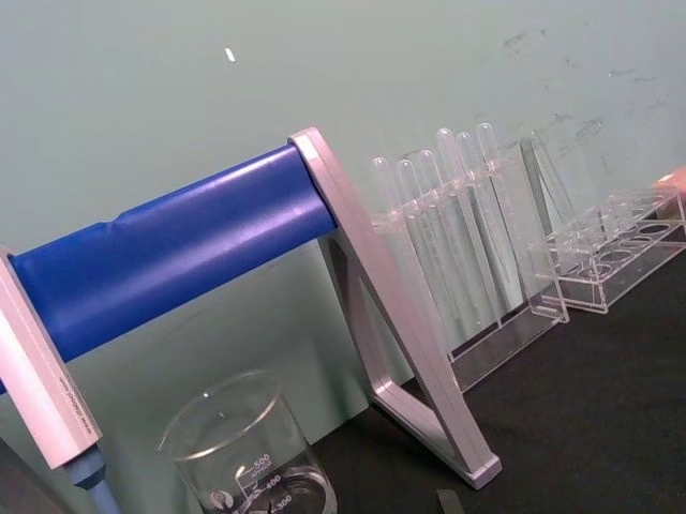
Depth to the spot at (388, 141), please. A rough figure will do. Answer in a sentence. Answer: Along the camera's viewing axis, the spot at (388, 141) is 492 mm out.
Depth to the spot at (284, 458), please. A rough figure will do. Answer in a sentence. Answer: Along the camera's viewing axis, the spot at (284, 458) is 303 mm out.
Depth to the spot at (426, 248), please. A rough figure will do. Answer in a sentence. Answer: Along the camera's viewing axis, the spot at (426, 248) is 490 mm out.
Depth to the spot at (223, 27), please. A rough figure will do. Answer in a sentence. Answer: Along the camera's viewing axis, the spot at (223, 27) is 416 mm out.
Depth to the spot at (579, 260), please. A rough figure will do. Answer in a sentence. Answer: Along the camera's viewing axis, the spot at (579, 260) is 546 mm out.
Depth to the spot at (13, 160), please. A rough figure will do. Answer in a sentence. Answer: Along the camera's viewing axis, the spot at (13, 160) is 364 mm out.
